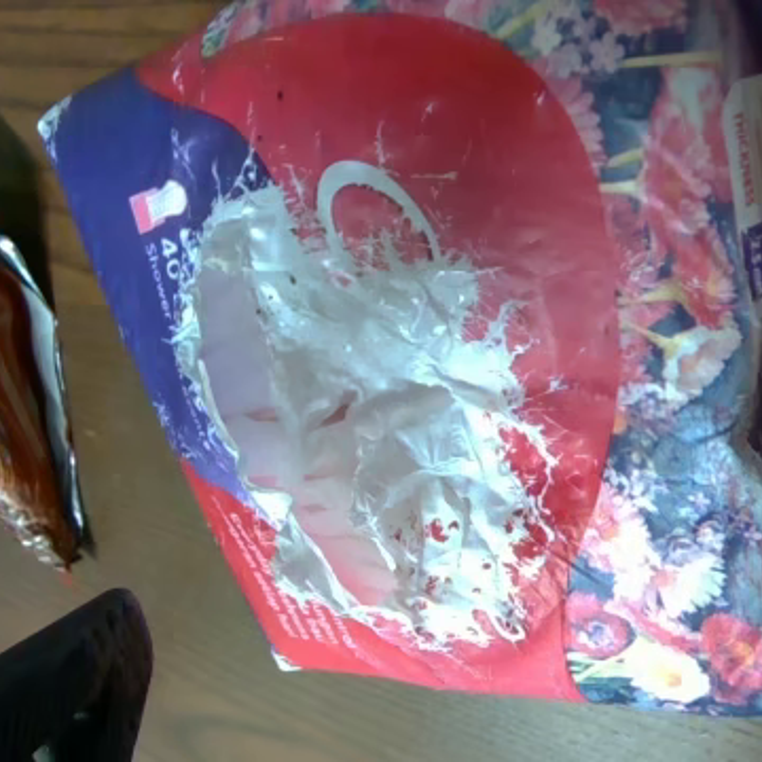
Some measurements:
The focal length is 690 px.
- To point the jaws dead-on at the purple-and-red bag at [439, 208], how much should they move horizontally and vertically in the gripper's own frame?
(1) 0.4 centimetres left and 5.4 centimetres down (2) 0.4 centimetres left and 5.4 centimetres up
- (2)
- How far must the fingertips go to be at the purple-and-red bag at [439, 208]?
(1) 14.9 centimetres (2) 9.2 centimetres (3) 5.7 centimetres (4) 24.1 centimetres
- (3)
